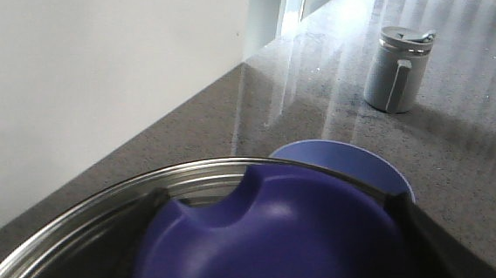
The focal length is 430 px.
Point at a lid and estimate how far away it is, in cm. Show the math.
Location: (404, 38)
Opposite edges: (380, 36), (432, 41)
Span in pixels = sqrt((432 - 380)^2 + (41 - 36)^2) = 52 px
True span: about 7.9 cm
Depth = focal length * true span / span in pixels = 430 * 7.9 / 52 = 65.3 cm
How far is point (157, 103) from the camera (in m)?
0.555
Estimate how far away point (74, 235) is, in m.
0.176
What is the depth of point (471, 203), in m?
0.522
